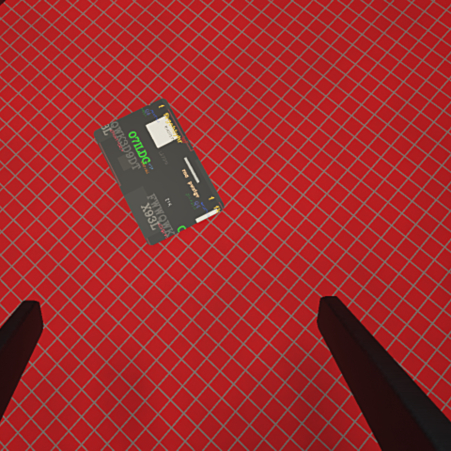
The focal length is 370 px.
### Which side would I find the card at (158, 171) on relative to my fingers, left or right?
Left

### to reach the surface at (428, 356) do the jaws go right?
Yes

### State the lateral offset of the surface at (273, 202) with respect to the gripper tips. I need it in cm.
Right 6 cm

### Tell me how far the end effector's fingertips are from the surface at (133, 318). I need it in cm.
10 cm

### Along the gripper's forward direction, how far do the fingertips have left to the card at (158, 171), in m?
0.12 m

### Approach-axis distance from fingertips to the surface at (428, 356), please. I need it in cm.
6 cm

